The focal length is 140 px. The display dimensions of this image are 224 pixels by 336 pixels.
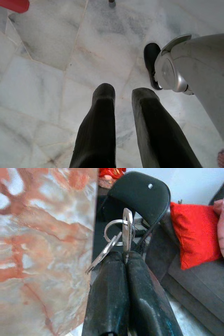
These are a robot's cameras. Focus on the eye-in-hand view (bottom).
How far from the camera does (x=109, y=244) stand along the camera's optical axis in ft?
0.289

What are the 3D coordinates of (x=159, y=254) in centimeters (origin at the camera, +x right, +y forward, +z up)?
(30.7, 88.8, -2.5)

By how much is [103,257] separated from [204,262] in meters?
0.772

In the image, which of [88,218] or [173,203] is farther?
[173,203]

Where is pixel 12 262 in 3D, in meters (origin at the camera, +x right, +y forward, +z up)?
(-0.180, 0.253, -0.022)

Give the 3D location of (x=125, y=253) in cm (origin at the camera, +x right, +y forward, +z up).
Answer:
(0.8, 8.1, -0.2)

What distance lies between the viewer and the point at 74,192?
0.260 metres

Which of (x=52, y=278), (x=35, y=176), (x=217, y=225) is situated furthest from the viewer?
(x=217, y=225)

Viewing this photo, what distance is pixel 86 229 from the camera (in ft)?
1.074

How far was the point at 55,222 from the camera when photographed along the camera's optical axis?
0.266 metres

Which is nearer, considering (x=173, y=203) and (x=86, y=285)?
(x=86, y=285)

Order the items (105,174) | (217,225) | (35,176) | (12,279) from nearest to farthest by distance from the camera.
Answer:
(35,176)
(12,279)
(217,225)
(105,174)

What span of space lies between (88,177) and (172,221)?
24.15 inches

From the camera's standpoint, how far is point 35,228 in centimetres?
24.7

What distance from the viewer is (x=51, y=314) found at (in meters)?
0.419

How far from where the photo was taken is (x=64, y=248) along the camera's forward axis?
31.4 cm

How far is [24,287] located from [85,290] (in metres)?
0.211

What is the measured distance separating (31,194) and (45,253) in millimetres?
121

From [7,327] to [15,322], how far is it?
0.015 m

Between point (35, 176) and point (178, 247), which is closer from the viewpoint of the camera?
point (35, 176)

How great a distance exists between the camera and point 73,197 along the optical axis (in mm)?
264

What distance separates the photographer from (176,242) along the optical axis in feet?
2.483

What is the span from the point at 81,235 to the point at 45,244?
0.082 m
